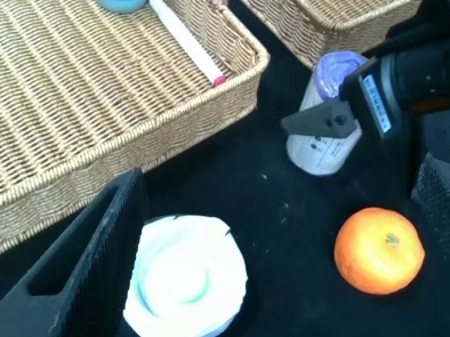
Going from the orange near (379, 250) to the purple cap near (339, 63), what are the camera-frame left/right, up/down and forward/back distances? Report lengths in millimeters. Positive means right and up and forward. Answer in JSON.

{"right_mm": -32, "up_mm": 156, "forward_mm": 2}

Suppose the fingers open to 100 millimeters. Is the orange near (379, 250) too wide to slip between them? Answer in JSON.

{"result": false}

